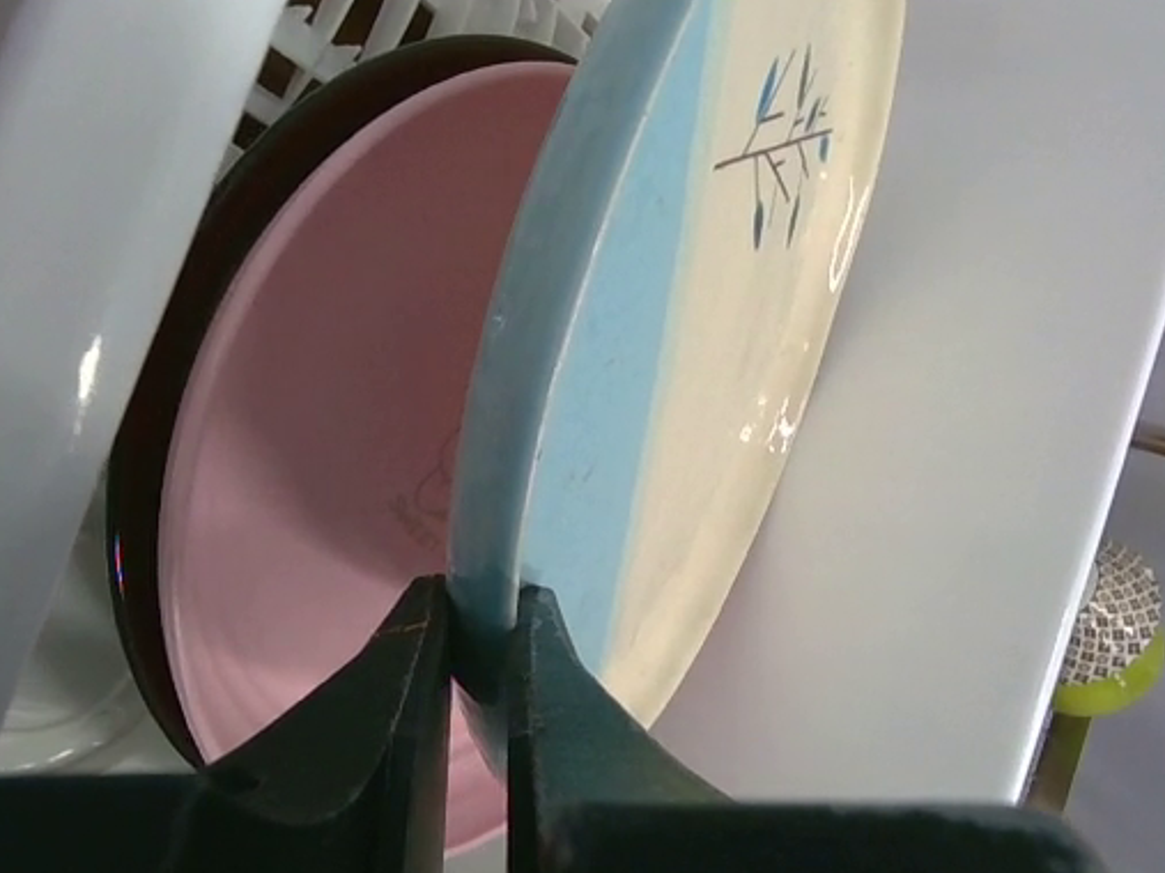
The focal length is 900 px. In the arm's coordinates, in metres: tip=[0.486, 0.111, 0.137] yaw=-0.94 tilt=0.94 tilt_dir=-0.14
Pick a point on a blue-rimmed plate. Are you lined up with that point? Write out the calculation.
Blue-rimmed plate: pixel (699, 189)
Spot straight below the gripper: (308, 524)
Gap right in the image ≈ 0.048 m
Gap up in the image ≈ 0.068 m
Image right, in the arm's axes = (cos(yaw), sin(yaw)) = (cos(-0.94), sin(-0.94)) = (0.590, -0.808)
Image up, in the arm's axes = (-sin(yaw), cos(yaw)) = (0.808, 0.590)
Move = gap right × image right + gap up × image up = 0.048 × (0.590, -0.808) + 0.068 × (0.808, 0.590) = (0.083, 0.001) m
New position = tip + move = (0.486, 0.111) + (0.083, 0.001) = (0.569, 0.112) m
Length of the move = √(0.083² + 0.001²) = 0.083 m
Lined up (within 0.02 m)? 0.083 ≥ 0.02, so no
